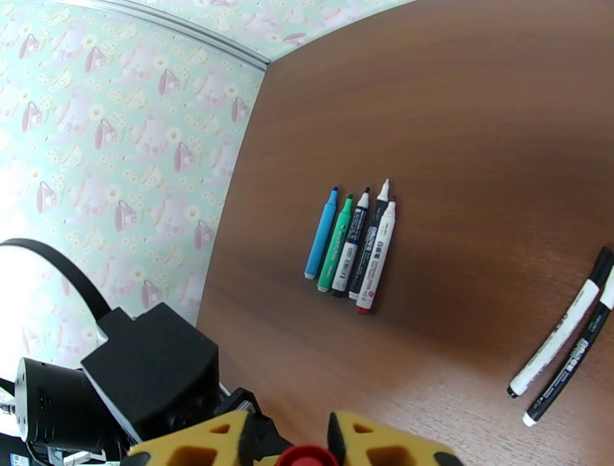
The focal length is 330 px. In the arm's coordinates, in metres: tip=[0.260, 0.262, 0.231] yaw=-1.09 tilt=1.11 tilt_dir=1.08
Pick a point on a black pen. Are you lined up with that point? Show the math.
Black pen: pixel (551, 388)
Where the gripper would land if lowered vertically: (492, 373)
Gap right in the picture ≈ 0.058 m
Gap up in the picture ≈ -0.021 m
Picture right, in the arm's axes = (cos(yaw), sin(yaw)) = (cos(-1.09), sin(-1.09)) = (0.462, -0.887)
Picture up, in the arm's axes = (-sin(yaw), cos(yaw)) = (0.887, 0.462)
Move = gap right * picture right + gap up * picture up = 0.058 * (0.462, -0.887) + (-0.021) * (0.887, 0.462) = (0.008, -0.061) m
New position = tip + move = (0.260, 0.262) + (0.008, -0.061) = (0.268, 0.201) m
Distance to move = sqrt(0.008^2 + (-0.061)^2) = 0.062 m
Lined up (within 0.02 m)? 0.062 >= 0.02, so no
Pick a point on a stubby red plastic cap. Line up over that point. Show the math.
Stubby red plastic cap: pixel (316, 455)
Where the gripper would land if lowered vertically: (492, 373)
Gap right in the picture ≈ 0.009 m (measured parallel to the ground, though from here the point appears left of the landing spot)
Gap up in the picture ≈ -0.010 m
Picture right, in the arm's axes = (cos(yaw), sin(yaw)) = (cos(-1.09), sin(-1.09)) = (0.462, -0.887)
Picture up, in the arm's axes = (-sin(yaw), cos(yaw)) = (0.887, 0.462)
Move = gap right * picture right + gap up * picture up = 0.009 * (0.462, -0.887) + (-0.010) * (0.887, 0.462) = (-0.005, -0.013) m
New position = tip + move = (0.260, 0.262) + (-0.005, -0.013) = (0.255, 0.249) m
Distance to move = sqrt((-0.005)^2 + (-0.013)^2) = 0.014 m
Lined up to begin with (within 0.02 m)? 0.014 < 0.02, so yes
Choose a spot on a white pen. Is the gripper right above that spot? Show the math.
White pen: pixel (387, 224)
Where the gripper would land if lowered vertically: (492, 373)
Gap right in the picture ≈ -0.086 m
Gap up in the picture ≈ 0.162 m
Picture right, in the arm's axes = (cos(yaw), sin(yaw)) = (cos(-1.09), sin(-1.09)) = (0.462, -0.887)
Picture up, in the arm's axes = (-sin(yaw), cos(yaw)) = (0.887, 0.462)
Move = gap right * picture right + gap up * picture up = -0.086 * (0.462, -0.887) + 0.162 * (0.887, 0.462) = (0.104, 0.151) m
New position = tip + move = (0.260, 0.262) + (0.104, 0.151) = (0.364, 0.413) m
Distance to move = sqrt(0.104^2 + 0.151^2) = 0.183 m
Lined up (within 0.02 m)? 0.183 >= 0.02, so no
